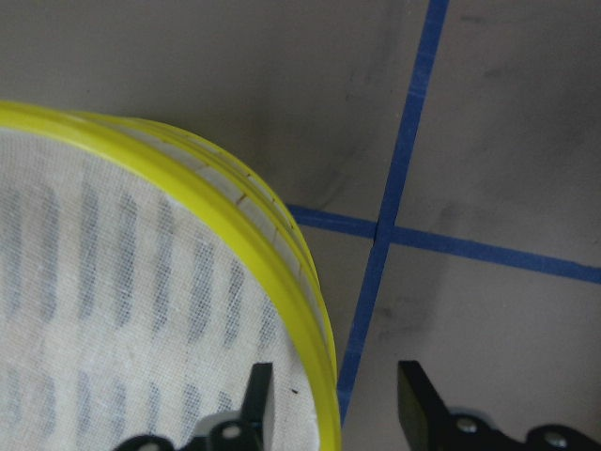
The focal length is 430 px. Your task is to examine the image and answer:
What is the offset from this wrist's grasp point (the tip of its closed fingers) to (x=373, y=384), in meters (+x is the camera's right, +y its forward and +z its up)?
(0.030, 0.107, -0.039)

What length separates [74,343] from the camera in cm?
16.6

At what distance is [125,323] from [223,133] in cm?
11.5

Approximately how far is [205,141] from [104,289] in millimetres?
99

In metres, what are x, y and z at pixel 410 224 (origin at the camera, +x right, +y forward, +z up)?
(0.060, 0.248, -0.001)

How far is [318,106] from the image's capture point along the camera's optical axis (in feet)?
0.769

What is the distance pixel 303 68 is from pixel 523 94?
0.120 metres

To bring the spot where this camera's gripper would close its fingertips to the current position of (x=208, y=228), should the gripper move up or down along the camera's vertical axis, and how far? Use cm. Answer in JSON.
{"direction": "up", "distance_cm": 5.8}

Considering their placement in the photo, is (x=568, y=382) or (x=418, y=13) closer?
(x=418, y=13)

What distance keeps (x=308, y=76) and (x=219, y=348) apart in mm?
146

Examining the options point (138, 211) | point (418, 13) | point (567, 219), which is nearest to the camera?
point (138, 211)

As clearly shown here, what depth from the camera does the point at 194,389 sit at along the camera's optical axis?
170 millimetres

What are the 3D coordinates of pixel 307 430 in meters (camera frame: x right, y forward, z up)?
(0.001, 0.173, -0.083)

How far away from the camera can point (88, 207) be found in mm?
156

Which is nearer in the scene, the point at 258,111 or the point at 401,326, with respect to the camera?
the point at 258,111

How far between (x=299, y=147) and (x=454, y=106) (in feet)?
0.286

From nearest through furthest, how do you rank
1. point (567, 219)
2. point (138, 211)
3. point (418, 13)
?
point (138, 211) → point (418, 13) → point (567, 219)

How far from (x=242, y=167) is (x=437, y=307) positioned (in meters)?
0.140

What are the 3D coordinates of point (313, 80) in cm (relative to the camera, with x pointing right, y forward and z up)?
(0.4, 23.2, 7.6)

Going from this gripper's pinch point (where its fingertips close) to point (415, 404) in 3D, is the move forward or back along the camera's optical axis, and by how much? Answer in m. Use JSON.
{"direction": "back", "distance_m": 0.029}

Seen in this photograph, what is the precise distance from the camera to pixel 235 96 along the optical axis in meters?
0.233

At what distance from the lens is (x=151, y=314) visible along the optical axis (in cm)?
16.4

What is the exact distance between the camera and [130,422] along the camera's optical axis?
0.173 metres

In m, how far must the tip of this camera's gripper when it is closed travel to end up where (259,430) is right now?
0.048

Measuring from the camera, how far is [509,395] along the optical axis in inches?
10.61

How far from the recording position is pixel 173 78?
23.1cm

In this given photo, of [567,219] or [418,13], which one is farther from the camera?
[567,219]
